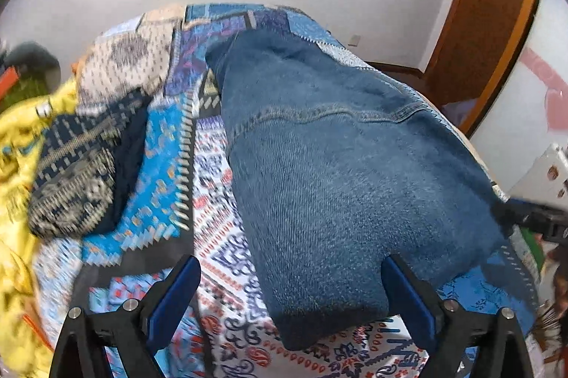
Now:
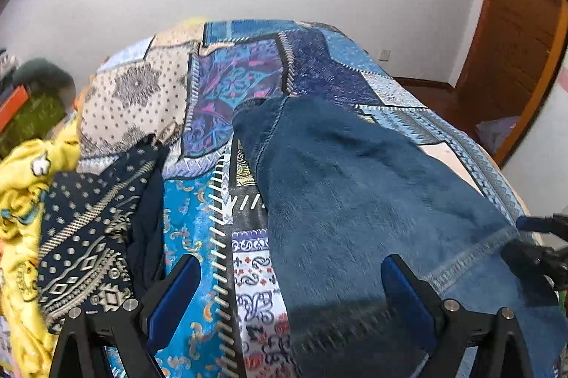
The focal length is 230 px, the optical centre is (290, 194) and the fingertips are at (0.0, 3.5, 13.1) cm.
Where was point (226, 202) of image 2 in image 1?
[195, 103]
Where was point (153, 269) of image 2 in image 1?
[134, 160]
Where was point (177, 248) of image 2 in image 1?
[155, 140]
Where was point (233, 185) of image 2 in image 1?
[201, 95]
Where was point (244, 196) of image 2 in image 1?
[208, 98]
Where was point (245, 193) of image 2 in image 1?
[209, 96]
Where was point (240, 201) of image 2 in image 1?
[205, 101]
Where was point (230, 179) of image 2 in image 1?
[199, 92]
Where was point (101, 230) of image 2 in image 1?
[95, 142]
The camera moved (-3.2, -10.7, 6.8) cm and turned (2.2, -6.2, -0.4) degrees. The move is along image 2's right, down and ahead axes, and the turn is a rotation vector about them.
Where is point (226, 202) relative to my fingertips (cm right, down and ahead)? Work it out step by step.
Same point in image 1: (195, 103)
Lens distortion: too large to triangulate
Depth ≈ 18.7 cm
Right of the camera ≈ -5.4 cm
Down from the camera ≈ 0.7 cm
Offset = (right, down, depth) - fingertips = (-5.4, 0.7, 18.7) - (0.0, 3.5, 13.1) = (-5.4, -2.8, 5.6) cm
Between the fingers? no
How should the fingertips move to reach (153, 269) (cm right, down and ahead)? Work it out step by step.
Same point in image 1: (134, 160)
Lens distortion: too large to triangulate
Depth ≈ 18.4 cm
Right of the camera ≈ -13.3 cm
Down from the camera ≈ 7.3 cm
Offset = (right, down, depth) - fingertips = (-13.3, 7.3, 18.4) - (0.0, 3.5, 13.1) = (-13.3, 3.8, 5.3) cm
Between the fingers? no
